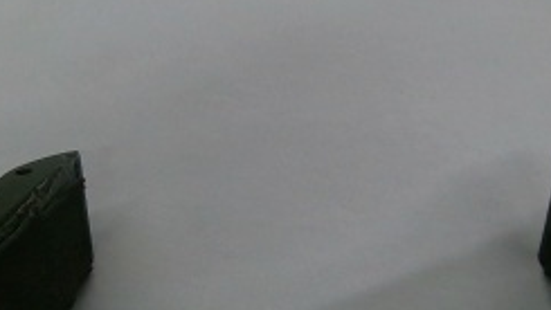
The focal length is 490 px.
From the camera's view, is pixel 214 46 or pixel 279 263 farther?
pixel 214 46

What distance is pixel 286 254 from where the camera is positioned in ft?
0.34

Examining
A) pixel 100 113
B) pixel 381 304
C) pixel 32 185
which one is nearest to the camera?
pixel 32 185

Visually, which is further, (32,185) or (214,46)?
(214,46)

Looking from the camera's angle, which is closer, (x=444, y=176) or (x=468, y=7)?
(x=444, y=176)

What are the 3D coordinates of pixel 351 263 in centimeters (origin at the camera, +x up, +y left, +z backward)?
(-2.3, -1.6, -10.3)

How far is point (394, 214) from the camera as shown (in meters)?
0.11

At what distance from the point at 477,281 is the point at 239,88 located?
70mm

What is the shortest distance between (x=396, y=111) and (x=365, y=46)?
0.067ft

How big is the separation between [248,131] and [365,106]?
0.095 ft

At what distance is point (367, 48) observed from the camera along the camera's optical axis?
0.417 feet

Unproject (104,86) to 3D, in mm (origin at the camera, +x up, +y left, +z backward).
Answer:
(17, 43, -123)

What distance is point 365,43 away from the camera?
128mm

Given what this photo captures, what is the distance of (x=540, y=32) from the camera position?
0.13m

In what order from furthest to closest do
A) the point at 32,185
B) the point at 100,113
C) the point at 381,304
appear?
the point at 100,113, the point at 381,304, the point at 32,185

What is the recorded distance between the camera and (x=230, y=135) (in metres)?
0.12

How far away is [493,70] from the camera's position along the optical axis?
0.405 feet

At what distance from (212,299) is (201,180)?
27mm

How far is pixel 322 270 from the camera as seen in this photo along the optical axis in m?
0.10

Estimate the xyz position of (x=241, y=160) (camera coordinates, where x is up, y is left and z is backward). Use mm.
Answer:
(-1, 8, -114)

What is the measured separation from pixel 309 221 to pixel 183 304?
32 mm

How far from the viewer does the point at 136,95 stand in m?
0.12

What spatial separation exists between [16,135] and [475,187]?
4.28 inches
